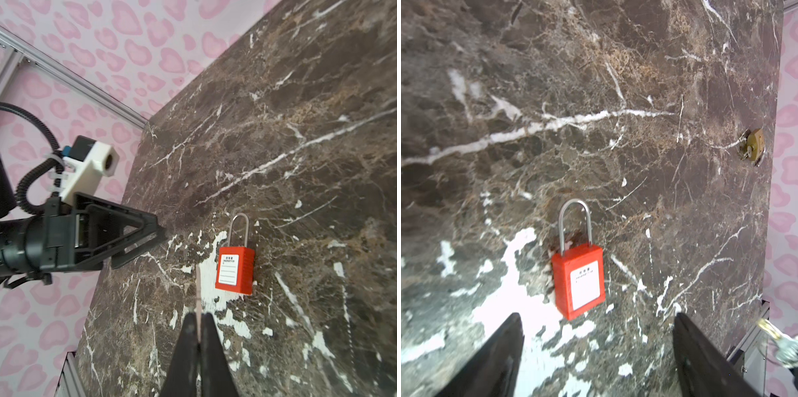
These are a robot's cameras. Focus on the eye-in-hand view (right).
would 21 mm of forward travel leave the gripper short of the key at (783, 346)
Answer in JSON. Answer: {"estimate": true}
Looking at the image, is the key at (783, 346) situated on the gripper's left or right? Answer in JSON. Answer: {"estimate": "right"}
